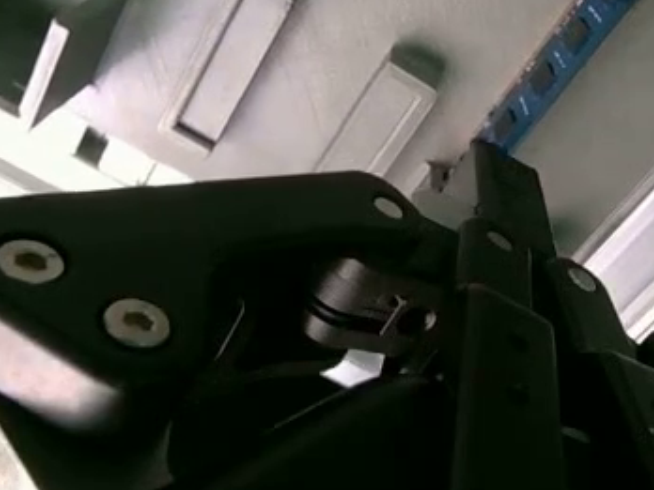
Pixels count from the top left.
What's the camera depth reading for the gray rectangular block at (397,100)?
approx. 21.8 centimetres
